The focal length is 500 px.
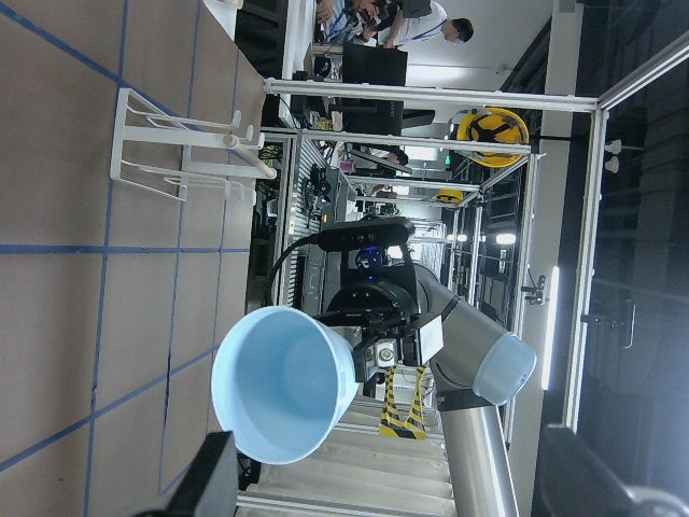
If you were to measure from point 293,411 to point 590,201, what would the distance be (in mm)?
1064

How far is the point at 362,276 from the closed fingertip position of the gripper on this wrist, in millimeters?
250

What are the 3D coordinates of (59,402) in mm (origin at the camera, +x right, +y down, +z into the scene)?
(-368, 184, 632)

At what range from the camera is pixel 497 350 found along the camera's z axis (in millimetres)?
488

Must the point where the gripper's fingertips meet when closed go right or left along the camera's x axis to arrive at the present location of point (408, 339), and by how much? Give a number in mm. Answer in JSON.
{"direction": "right", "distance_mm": 27}

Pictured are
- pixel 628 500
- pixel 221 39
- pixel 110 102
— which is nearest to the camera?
pixel 628 500

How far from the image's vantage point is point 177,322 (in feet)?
3.169

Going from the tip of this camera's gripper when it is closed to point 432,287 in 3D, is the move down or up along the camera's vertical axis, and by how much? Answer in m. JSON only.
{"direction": "up", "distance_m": 0.029}

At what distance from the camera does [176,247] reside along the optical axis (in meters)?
0.930

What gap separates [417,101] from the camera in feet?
3.896

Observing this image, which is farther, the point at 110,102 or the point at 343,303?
the point at 110,102

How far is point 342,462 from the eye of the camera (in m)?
1.440

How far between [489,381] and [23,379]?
0.514 metres

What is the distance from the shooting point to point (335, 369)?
32.4 centimetres

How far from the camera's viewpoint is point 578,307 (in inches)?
47.13

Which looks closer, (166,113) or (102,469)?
(102,469)

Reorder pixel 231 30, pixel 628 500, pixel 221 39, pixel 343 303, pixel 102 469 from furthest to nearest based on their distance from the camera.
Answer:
pixel 231 30
pixel 221 39
pixel 102 469
pixel 343 303
pixel 628 500

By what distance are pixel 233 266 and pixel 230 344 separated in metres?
1.014

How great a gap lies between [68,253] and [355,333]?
456 mm

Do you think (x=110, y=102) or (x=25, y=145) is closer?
(x=25, y=145)

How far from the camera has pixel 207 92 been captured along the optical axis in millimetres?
1009

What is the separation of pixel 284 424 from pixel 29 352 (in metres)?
0.421

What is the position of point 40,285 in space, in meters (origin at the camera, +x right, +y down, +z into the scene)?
(-0.360, 0.033, 0.579)

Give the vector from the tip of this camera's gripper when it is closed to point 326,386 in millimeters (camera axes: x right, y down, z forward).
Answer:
(-26, 25, 164)

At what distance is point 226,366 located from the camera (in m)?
0.286

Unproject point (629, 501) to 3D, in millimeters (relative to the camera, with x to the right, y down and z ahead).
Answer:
(63, 55, 111)

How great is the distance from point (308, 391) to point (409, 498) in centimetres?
121.7
